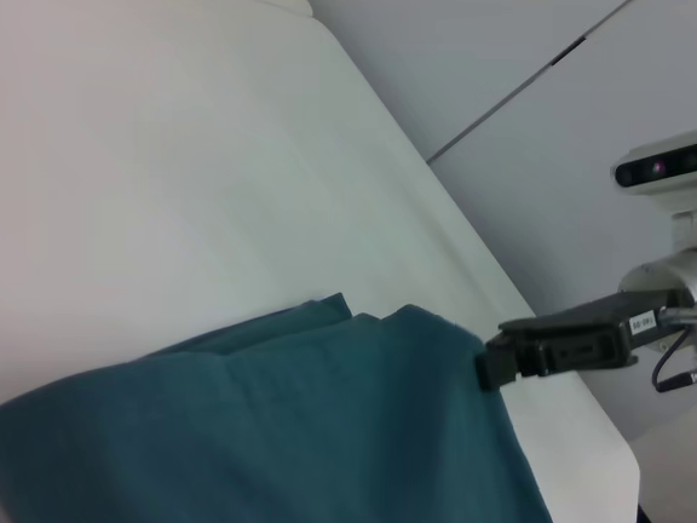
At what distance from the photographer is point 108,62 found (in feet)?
1.421

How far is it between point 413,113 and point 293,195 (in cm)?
37.8

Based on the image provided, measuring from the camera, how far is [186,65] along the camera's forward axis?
1.671ft

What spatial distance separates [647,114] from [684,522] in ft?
7.112

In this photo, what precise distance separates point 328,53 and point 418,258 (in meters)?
0.277

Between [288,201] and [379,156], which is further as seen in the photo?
[379,156]

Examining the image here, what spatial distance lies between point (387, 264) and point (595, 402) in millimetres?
340

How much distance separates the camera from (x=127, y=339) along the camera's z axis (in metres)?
0.315

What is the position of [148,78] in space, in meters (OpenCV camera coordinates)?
(-0.124, -0.114, 0.459)

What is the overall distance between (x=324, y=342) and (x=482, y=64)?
527mm

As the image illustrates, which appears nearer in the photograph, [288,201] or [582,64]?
[288,201]

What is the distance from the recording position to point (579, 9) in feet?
2.503

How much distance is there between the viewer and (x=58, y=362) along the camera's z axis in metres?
0.280

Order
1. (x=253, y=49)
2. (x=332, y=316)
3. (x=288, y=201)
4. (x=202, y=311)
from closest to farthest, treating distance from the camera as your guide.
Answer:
(x=202, y=311), (x=332, y=316), (x=288, y=201), (x=253, y=49)

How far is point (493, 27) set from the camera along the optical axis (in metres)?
0.801

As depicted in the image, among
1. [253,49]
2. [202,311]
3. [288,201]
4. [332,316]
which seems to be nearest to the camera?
[202,311]

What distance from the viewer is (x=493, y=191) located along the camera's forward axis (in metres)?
0.835

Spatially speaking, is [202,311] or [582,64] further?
[582,64]

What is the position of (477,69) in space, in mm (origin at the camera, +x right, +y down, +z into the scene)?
(142, -212, 816)

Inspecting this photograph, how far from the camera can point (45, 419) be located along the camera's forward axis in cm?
23.8

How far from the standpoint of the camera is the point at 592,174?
0.789m

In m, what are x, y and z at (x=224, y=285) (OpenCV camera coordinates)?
(-0.066, 0.013, 0.390)

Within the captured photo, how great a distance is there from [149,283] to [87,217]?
41mm
